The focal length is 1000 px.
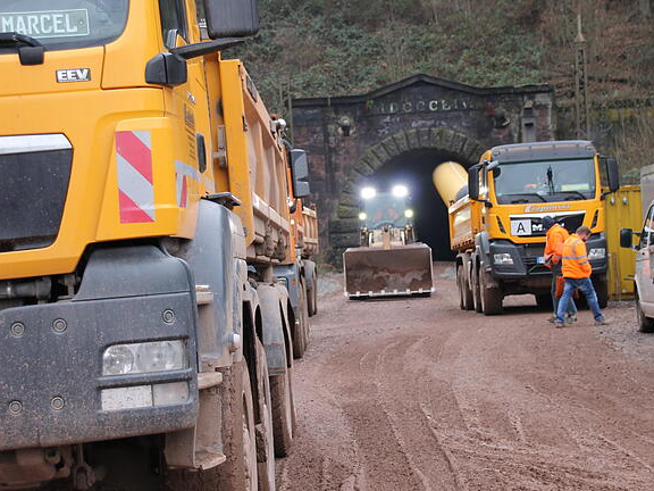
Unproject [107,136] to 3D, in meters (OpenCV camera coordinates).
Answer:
(-0.87, -0.43, 3.93)

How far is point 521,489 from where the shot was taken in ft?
18.8

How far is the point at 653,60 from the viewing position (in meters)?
38.3

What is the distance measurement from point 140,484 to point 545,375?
715 centimetres

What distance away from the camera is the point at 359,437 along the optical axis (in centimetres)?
771

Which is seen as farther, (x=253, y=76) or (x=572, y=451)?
(x=253, y=76)

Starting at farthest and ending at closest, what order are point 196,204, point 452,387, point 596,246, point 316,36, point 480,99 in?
point 316,36 > point 480,99 > point 596,246 > point 452,387 > point 196,204

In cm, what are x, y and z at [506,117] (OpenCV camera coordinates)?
(627, -445, 3469)

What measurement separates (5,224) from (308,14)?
1784 inches

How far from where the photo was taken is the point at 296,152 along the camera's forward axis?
1061cm

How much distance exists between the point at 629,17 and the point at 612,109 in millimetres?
9932

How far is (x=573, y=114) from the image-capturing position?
3524cm

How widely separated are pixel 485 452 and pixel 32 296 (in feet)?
12.8

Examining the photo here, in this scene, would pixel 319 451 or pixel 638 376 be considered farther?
pixel 638 376

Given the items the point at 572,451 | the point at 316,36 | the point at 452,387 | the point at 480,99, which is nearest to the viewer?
the point at 572,451

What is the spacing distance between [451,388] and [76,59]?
6.82 meters

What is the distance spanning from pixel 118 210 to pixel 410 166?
128 ft

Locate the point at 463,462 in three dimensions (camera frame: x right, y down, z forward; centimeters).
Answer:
(90, 143, 656)

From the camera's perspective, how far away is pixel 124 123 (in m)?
3.94

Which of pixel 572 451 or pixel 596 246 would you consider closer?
pixel 572 451

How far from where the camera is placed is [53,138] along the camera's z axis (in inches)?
154

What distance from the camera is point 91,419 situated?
143 inches

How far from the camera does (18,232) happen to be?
3.86m
